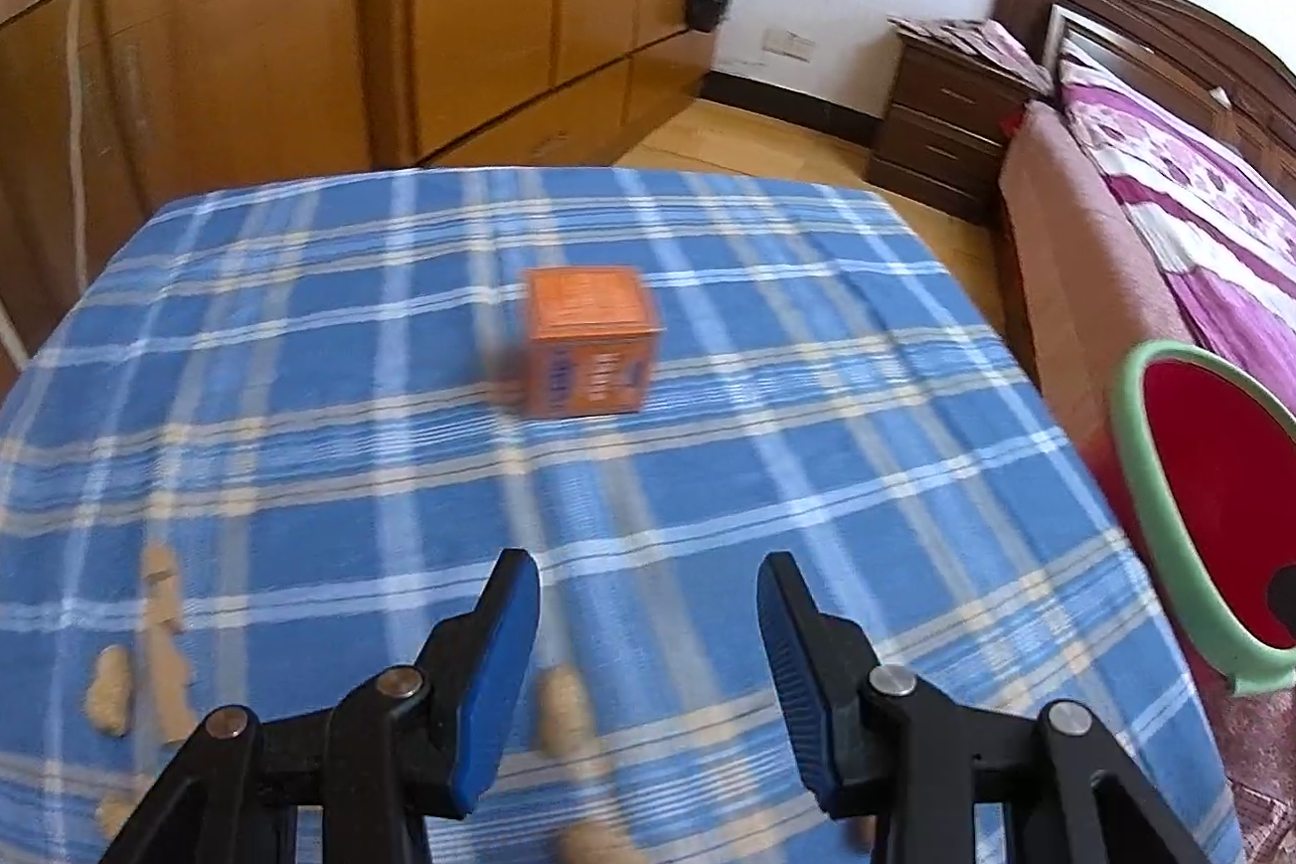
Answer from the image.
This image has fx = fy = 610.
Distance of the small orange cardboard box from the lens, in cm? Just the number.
22.1
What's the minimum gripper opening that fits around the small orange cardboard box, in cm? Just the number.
4.8
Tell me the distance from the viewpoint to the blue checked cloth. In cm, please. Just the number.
23.4
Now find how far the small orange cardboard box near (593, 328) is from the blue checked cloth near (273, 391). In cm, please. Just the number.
14.9
